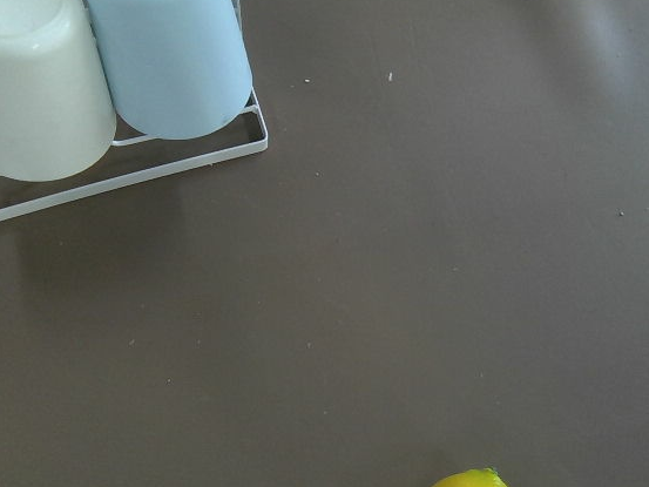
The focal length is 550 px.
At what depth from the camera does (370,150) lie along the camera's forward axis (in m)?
0.39

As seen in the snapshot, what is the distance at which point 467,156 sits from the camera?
40.0 cm

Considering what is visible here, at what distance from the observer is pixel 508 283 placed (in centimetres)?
37.8

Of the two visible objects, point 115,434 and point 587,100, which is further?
point 587,100

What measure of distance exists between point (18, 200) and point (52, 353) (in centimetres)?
10.3

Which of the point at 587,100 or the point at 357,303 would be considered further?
the point at 587,100

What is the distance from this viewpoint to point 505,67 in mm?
423

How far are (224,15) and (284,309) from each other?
0.601ft

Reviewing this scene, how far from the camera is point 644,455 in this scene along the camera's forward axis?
0.36 m

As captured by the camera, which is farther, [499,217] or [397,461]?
[499,217]

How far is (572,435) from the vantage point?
0.36 metres

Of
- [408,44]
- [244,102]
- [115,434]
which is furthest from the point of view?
[408,44]

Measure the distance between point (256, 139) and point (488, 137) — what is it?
17.1 cm

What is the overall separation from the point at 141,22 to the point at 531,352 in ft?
1.00

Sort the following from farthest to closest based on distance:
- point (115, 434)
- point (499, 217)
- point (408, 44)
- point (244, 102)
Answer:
point (408, 44) → point (499, 217) → point (115, 434) → point (244, 102)

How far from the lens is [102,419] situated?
33.0 centimetres

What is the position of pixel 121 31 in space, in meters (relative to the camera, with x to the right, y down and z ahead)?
(-0.086, -0.091, 0.235)

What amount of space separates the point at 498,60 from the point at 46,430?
405 mm

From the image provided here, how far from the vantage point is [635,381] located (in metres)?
0.37

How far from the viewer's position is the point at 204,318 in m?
0.35

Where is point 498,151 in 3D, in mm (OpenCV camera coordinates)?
(129, -68, 403)

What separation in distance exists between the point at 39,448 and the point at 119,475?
0.162ft

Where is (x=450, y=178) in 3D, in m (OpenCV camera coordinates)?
(0.091, -0.047, 0.394)
